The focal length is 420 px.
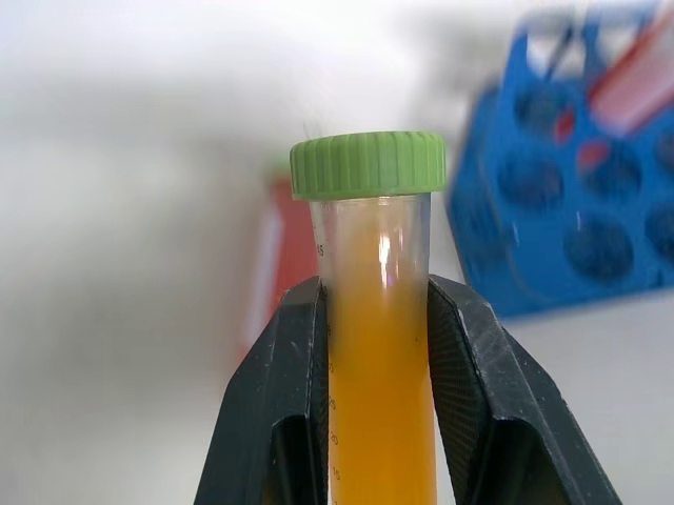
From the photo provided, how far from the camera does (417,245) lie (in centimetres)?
8.5

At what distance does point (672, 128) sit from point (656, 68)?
0.044 m

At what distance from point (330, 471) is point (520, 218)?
11.6 cm

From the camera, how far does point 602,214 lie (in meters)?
0.163

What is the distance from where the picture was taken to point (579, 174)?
0.553 ft

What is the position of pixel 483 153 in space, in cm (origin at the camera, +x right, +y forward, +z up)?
(6.0, 16.9, 4.1)

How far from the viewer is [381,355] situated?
0.284ft

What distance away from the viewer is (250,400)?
0.062 m

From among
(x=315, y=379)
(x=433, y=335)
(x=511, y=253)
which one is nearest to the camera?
(x=315, y=379)

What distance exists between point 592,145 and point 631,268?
2.14 inches

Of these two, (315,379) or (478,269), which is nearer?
(315,379)

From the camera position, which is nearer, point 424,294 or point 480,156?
point 424,294

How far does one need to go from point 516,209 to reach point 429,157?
96 mm

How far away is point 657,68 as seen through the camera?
0.148 meters

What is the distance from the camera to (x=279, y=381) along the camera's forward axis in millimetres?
64

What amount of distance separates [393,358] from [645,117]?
0.165 metres

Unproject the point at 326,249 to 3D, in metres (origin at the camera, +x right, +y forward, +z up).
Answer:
(-0.002, 0.087, 0.001)

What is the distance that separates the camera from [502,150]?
16.9cm

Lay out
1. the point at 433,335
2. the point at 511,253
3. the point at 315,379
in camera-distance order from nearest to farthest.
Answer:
1. the point at 315,379
2. the point at 433,335
3. the point at 511,253

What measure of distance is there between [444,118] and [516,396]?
0.611ft

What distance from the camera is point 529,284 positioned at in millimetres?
154

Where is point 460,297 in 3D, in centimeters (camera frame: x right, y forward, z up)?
(2.5, 8.3, -0.9)

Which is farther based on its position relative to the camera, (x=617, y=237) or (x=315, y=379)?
(x=617, y=237)
